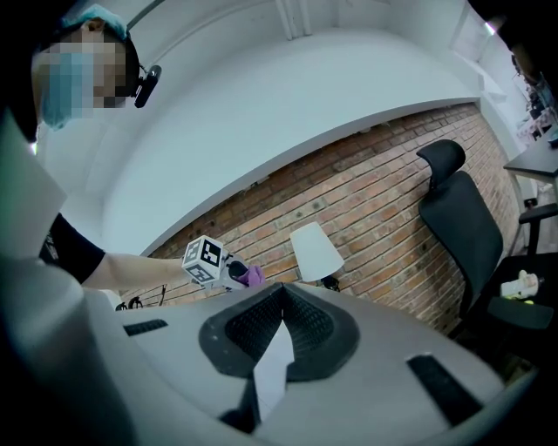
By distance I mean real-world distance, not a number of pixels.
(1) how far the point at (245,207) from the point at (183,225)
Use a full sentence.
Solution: The straight-line distance between the point at (245,207) and the point at (183,225) is 15.4 inches.
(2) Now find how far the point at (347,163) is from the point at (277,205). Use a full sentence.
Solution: The distance of the point at (277,205) from the point at (347,163) is about 15.3 inches.
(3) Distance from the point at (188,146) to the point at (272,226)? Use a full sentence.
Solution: The point at (272,226) and the point at (188,146) are 28.0 inches apart.
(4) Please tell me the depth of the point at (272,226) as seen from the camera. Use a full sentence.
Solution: The depth of the point at (272,226) is 23.9 inches.
